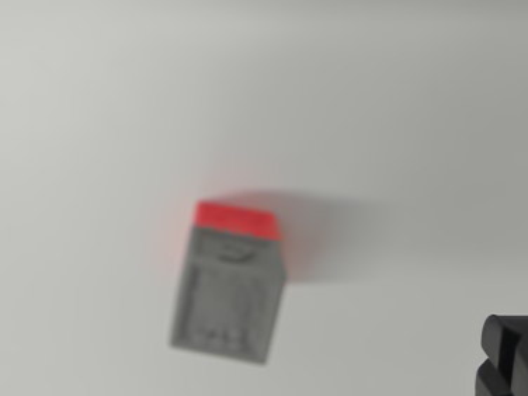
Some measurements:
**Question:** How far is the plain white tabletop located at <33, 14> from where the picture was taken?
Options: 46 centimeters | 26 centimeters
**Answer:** 46 centimeters

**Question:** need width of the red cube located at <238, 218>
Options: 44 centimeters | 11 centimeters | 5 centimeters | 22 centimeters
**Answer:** 5 centimeters

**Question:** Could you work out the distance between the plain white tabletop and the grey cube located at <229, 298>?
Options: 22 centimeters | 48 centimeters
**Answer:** 22 centimeters

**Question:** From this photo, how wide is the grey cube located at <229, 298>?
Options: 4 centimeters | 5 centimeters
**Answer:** 5 centimeters

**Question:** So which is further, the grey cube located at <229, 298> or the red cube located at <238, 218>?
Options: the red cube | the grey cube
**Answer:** the red cube

